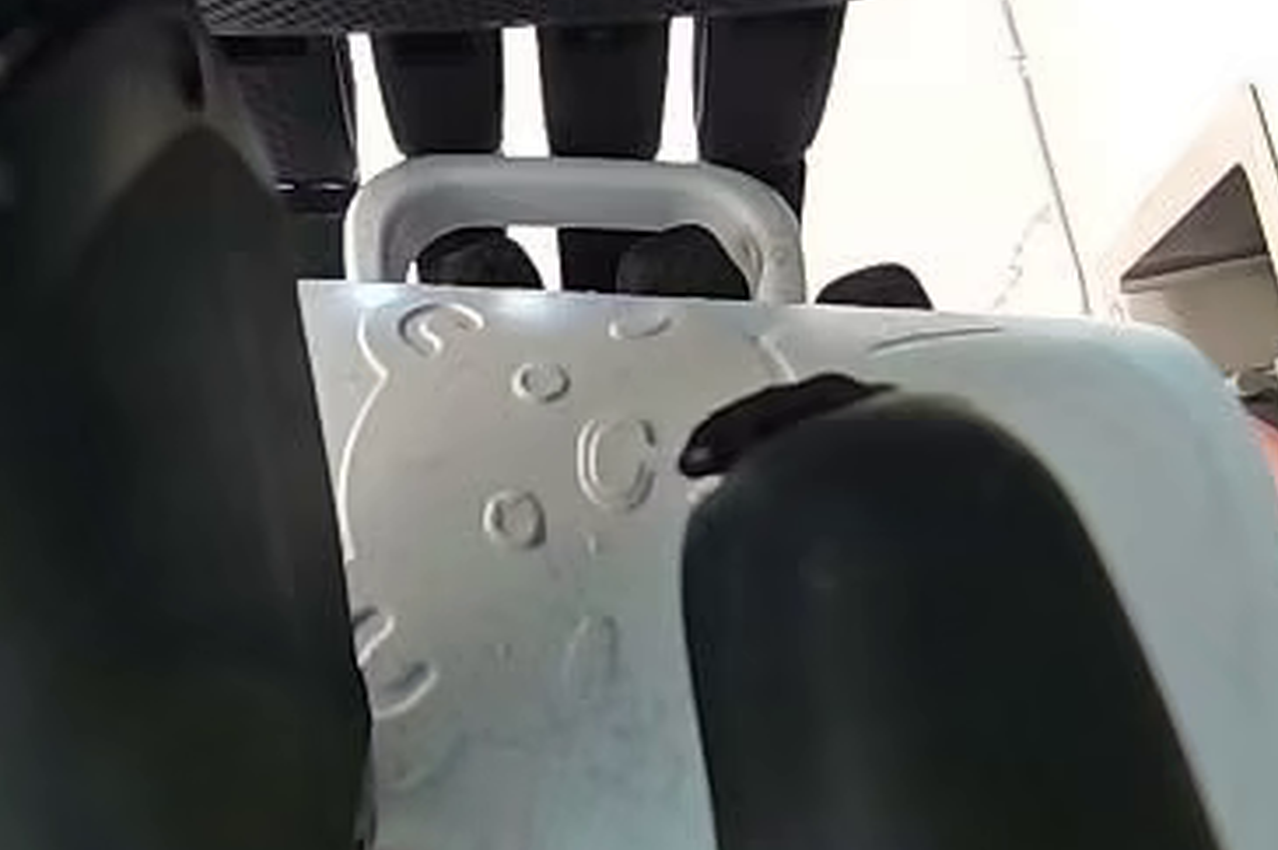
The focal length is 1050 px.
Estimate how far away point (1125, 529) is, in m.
0.086
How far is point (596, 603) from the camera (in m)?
0.080
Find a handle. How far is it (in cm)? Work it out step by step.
Position in the image: (421, 201)
Edges: (348, 213), (799, 236)
Apparent span = sqrt((799 - 348)^2 + (236 - 213)^2) = 452 px
Real span ≈ 5.6 cm
Distance from the camera = focal length * real span / apparent span = 1050 * 5.6 / 452 = 13.0 cm
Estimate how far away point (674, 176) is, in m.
0.134
